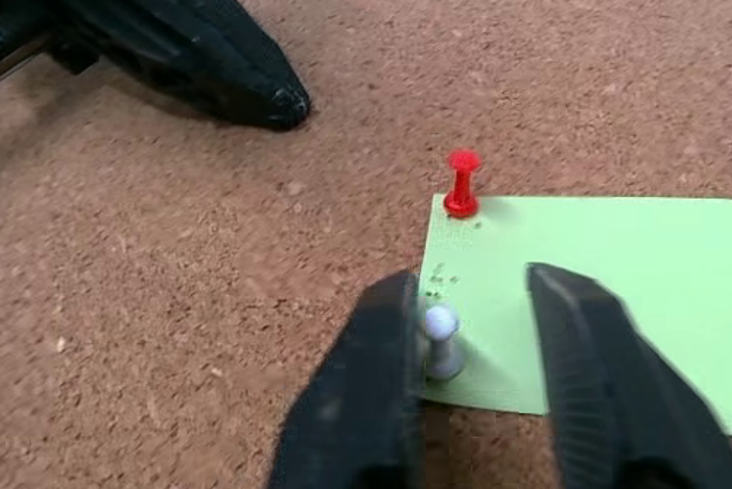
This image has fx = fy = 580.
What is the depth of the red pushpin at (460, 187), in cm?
12.1
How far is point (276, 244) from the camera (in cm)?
12.5
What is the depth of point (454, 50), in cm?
17.0
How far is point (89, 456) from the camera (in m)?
0.097
